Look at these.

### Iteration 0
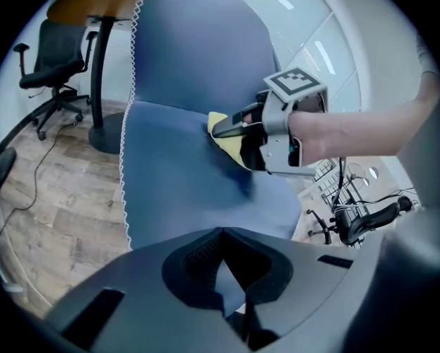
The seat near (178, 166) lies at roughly 144 mm from the camera.
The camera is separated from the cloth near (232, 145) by 188 mm.
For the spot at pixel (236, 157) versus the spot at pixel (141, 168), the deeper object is the spot at pixel (236, 157).

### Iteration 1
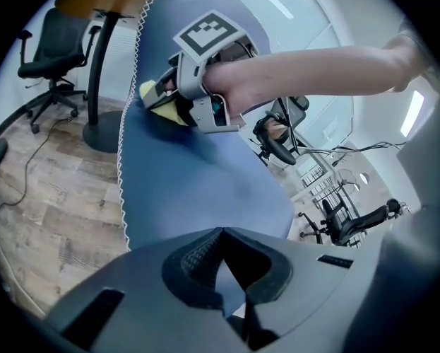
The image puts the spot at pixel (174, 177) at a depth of 132 mm.
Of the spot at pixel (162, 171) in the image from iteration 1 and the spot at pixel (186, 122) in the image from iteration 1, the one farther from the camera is the spot at pixel (186, 122) in the image from iteration 1.
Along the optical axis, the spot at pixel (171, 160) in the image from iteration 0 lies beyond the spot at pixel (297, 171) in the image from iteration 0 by 39 mm.
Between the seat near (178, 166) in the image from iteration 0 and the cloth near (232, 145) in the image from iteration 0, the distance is 100 mm.
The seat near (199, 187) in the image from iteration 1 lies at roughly 145 mm from the camera.
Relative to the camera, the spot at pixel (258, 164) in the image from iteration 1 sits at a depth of 312 mm.
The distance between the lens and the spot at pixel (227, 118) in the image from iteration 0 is 168 mm.
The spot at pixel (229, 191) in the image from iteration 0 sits 164 mm from the camera.
